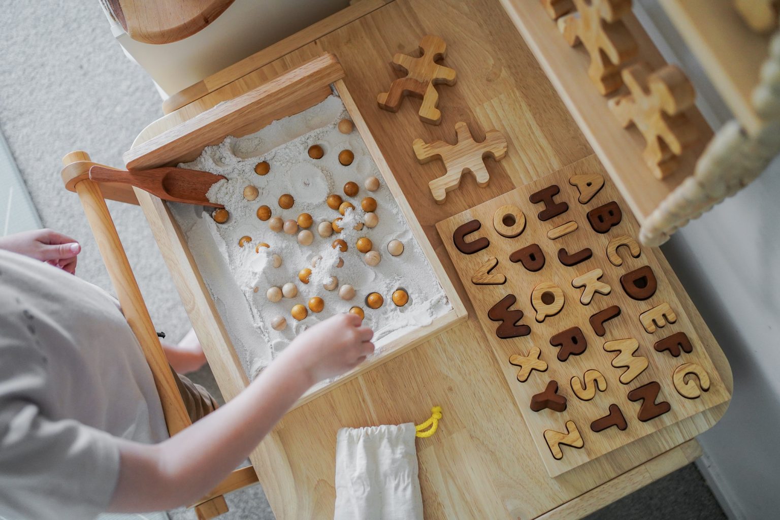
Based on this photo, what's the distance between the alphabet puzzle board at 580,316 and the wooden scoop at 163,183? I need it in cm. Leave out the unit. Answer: 51.5
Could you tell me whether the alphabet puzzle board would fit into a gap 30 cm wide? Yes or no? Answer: yes
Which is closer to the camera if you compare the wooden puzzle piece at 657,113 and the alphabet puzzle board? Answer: wooden puzzle piece
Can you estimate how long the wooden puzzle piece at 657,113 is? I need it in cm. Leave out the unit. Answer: 9.1
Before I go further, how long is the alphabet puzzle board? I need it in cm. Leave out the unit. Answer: 32.0
